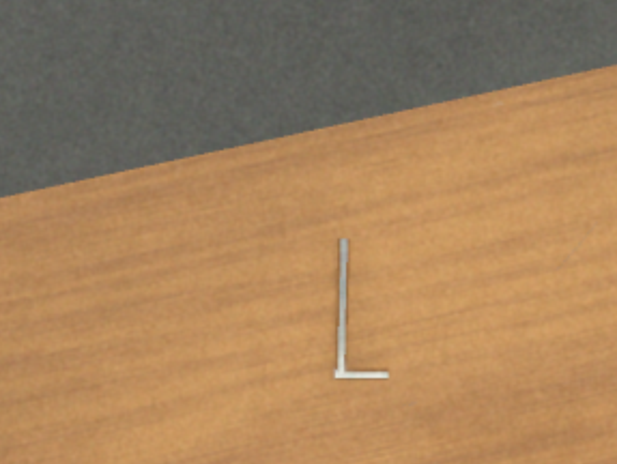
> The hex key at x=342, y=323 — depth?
Approx. 11.1 in
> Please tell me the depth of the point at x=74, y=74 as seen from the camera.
Approx. 10.9 in
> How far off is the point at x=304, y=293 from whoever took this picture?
Approx. 11.2 in
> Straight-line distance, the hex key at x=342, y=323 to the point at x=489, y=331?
Approx. 1.9 in
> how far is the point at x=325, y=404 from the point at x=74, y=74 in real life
Approx. 5.0 in
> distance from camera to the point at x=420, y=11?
Approx. 11.0 in
